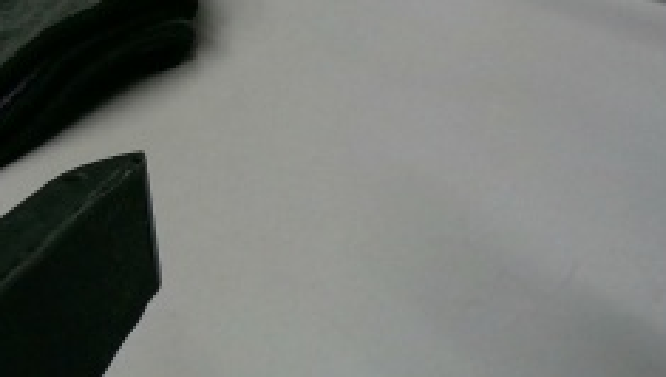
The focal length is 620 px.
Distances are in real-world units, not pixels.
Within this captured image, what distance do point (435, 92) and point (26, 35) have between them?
0.543 feet

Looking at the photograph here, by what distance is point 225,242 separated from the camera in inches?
7.34

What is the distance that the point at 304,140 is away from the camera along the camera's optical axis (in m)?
0.20

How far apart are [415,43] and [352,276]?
0.09 meters

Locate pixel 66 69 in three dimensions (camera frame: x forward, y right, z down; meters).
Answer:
(0.239, -0.100, -0.045)

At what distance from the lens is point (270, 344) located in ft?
0.53

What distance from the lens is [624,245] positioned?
5.58 inches

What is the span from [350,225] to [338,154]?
27 mm

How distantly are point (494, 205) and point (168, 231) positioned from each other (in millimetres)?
100

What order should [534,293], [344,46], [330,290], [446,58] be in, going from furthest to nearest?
[344,46] → [446,58] → [330,290] → [534,293]

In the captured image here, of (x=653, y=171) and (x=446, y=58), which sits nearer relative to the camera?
(x=653, y=171)

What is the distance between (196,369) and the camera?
16.5cm

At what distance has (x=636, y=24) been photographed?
179 millimetres

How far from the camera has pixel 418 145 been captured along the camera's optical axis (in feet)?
0.60

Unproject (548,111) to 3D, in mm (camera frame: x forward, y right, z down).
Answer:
(172, 62, -22)

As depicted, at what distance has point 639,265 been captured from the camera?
13.8 centimetres

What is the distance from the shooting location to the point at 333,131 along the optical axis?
198mm

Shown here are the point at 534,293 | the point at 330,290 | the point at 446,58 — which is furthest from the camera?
the point at 446,58

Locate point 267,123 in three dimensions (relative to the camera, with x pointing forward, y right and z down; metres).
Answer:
(0.211, -0.021, -0.022)

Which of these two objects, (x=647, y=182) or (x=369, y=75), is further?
(x=369, y=75)

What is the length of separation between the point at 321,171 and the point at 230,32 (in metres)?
0.09

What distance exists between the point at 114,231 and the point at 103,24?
0.18m
